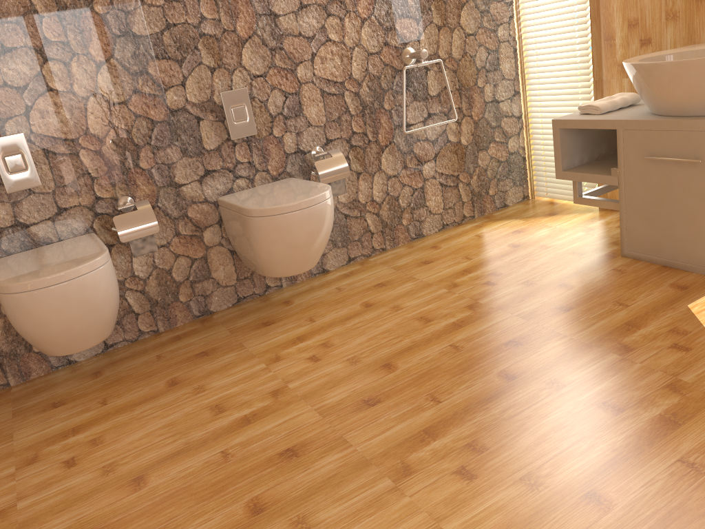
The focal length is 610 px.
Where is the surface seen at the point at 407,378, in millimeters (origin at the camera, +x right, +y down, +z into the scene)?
(177, 363, 1945)

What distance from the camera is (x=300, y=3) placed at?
2.65m

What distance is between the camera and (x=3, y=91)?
2182 mm

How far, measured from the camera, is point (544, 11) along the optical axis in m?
3.11

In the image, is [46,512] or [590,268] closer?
[46,512]

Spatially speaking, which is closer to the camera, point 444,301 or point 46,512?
point 46,512

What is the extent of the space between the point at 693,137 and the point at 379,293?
1.32 meters

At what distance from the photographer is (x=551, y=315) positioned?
85.7 inches

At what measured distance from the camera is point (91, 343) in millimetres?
2169

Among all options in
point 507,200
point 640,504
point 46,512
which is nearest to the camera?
point 640,504

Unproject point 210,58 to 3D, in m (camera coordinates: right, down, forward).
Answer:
(-0.58, -0.85, 2.51)

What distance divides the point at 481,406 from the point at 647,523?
55 centimetres

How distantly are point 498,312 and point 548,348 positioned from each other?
34 cm

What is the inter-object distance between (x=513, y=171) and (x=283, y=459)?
2360 mm

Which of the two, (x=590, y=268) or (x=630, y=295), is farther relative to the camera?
(x=590, y=268)

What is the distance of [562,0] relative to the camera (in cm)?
300

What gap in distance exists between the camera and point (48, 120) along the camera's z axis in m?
2.27

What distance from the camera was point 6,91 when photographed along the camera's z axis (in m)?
2.19

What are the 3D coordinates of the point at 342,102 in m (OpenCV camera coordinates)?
(-0.05, -0.75, 2.85)

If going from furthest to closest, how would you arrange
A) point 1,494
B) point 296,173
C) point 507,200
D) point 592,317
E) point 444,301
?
1. point 507,200
2. point 296,173
3. point 444,301
4. point 592,317
5. point 1,494

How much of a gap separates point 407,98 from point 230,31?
93cm

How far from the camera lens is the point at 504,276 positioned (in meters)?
2.58

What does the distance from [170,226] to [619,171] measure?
185 cm
